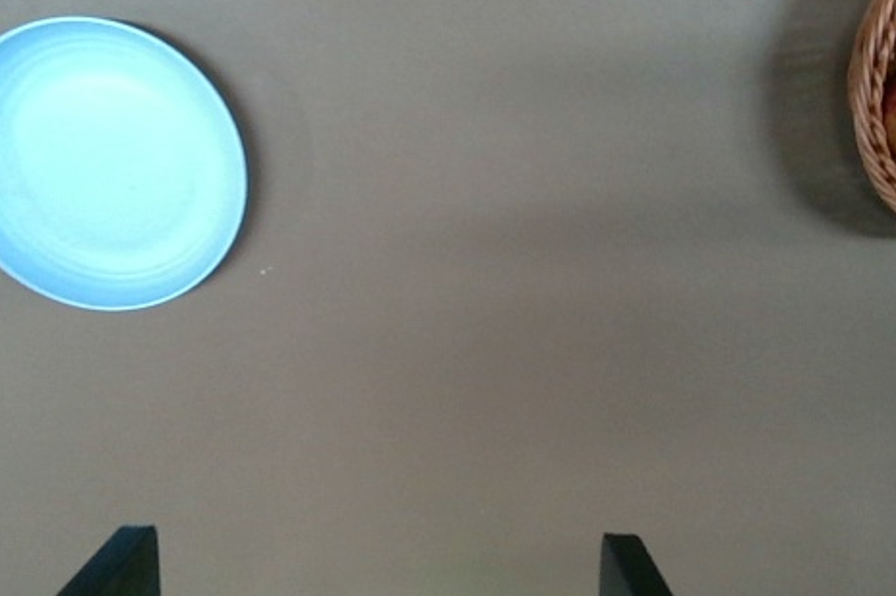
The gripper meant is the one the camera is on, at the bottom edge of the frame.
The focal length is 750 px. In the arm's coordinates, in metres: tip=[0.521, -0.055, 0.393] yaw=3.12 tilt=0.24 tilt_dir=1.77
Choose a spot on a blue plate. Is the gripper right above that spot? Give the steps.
Blue plate: at (93, 157)
Spot straight below the gripper: (381, 202)
Offset right in the image ≈ -0.198 m
Offset up in the image ≈ 0.039 m
Image right, in the arm's axes = (cos(yaw), sin(yaw)) = (cos(3.12), sin(3.12)) = (-1.000, 0.022)
Image up, in the arm's axes = (-sin(yaw), cos(yaw)) = (-0.022, -1.000)
Move = offset right × image right + offset up × image up = -0.198 × (-1.000, 0.022) + 0.039 × (-0.022, -1.000) = (0.197, -0.043) m
Target = tip + move = (0.521, -0.055) + (0.197, -0.043) = (0.718, -0.098) m
Length of the move = √(0.197² + (-0.043)²) = 0.202 m
Lined up (within 0.02 m)? 0.202 ≥ 0.02, so no
